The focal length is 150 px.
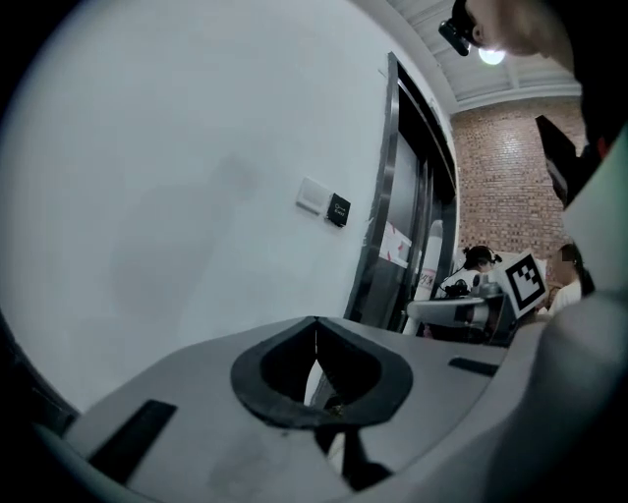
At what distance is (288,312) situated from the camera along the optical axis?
1.384 feet

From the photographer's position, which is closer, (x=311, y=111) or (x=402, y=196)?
(x=311, y=111)

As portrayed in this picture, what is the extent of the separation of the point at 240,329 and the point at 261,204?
13.21 inches

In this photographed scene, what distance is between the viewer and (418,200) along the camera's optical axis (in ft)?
4.157

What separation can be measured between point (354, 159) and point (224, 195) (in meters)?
0.477

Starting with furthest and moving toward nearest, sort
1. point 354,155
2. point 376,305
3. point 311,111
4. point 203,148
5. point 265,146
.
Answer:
1. point 376,305
2. point 354,155
3. point 311,111
4. point 265,146
5. point 203,148

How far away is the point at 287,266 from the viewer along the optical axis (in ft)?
1.348

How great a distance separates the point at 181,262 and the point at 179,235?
0.061m

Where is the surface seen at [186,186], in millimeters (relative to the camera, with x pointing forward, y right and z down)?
(255, -286, -146)

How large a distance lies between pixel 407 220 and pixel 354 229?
93.2cm

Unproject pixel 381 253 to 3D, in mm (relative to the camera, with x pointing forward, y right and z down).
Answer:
(977, 471, 18)

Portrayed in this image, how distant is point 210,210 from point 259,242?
0.140 m

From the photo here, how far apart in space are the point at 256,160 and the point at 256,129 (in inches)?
3.77

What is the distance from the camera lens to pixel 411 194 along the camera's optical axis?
1.186 m

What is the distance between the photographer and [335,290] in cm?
51.4

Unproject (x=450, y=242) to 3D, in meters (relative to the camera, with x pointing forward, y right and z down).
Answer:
(1.808, 2.107, -0.138)

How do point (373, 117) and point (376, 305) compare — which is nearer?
point (373, 117)

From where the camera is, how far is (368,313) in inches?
37.86

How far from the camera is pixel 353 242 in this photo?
543 millimetres

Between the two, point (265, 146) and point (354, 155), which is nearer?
point (265, 146)

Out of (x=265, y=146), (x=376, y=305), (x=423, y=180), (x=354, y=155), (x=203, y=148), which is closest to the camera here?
(x=203, y=148)

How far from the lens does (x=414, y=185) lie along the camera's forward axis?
47.99 inches

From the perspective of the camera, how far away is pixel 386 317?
3.688 ft
